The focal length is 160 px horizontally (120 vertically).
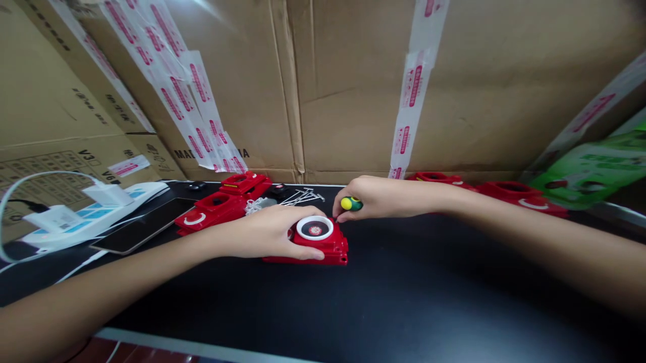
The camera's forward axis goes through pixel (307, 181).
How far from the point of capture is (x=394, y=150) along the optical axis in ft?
1.27

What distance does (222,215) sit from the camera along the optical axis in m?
0.30

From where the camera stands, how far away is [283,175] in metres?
0.47

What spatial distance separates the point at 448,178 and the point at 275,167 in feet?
1.41

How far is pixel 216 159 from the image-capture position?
46.0 centimetres

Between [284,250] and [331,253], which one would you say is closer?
[284,250]

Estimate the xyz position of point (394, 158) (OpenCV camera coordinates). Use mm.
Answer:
(221, -76, 401)

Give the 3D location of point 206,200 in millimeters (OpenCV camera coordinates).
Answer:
(-202, 52, 315)

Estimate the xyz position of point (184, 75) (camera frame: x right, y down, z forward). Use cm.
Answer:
(-25.0, -28.6, 32.1)

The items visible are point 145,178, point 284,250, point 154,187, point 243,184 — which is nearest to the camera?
point 284,250

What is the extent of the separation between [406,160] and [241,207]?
1.390 ft

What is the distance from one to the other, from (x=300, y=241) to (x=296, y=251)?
0.02m

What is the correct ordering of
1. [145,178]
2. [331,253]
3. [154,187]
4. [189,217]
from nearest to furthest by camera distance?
[331,253] → [189,217] → [154,187] → [145,178]

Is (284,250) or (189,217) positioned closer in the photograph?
(284,250)

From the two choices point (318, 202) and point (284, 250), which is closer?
point (284, 250)

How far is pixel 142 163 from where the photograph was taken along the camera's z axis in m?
0.48

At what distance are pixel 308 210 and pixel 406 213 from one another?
126 mm

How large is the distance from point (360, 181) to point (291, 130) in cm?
26.5

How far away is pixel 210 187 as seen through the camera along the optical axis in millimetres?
510

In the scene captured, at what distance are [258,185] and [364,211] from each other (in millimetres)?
295

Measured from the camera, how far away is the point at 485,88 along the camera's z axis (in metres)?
0.29

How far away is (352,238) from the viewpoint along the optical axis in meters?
0.27

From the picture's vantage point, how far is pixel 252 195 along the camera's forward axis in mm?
388
